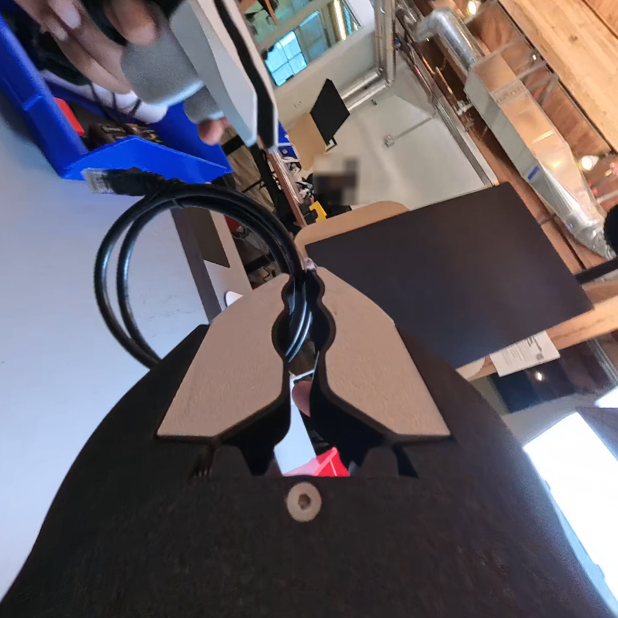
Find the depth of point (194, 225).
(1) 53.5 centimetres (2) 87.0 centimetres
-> (1) 53.5 centimetres
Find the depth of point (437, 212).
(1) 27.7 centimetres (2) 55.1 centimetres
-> (2) 55.1 centimetres
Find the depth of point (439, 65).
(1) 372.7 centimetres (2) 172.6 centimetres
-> (1) 372.7 centimetres
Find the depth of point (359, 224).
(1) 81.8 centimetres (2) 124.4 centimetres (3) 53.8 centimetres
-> (3) 53.8 centimetres
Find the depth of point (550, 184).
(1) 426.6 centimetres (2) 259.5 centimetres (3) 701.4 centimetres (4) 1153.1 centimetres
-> (2) 259.5 centimetres
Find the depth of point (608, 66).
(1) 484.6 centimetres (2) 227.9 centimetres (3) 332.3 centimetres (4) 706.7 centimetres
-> (2) 227.9 centimetres
